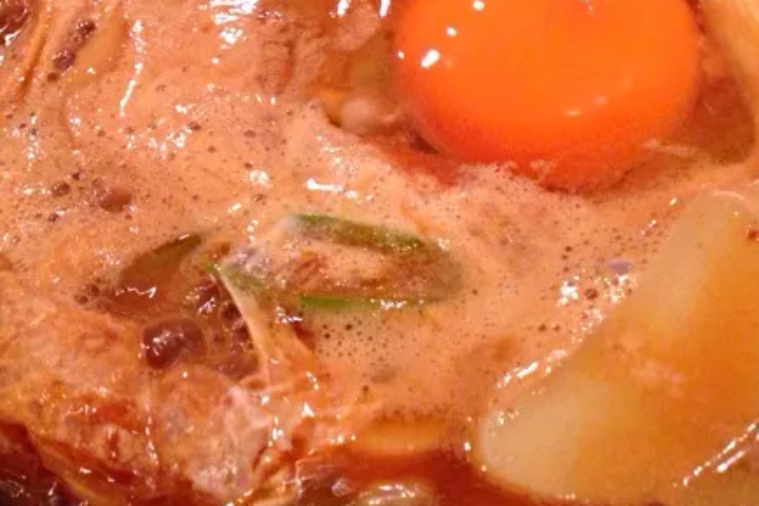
Q: Need depth of the raw egg yolk at (548, 58) from the camera. (Unit: m) Return JSON.
A: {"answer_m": 0.240}
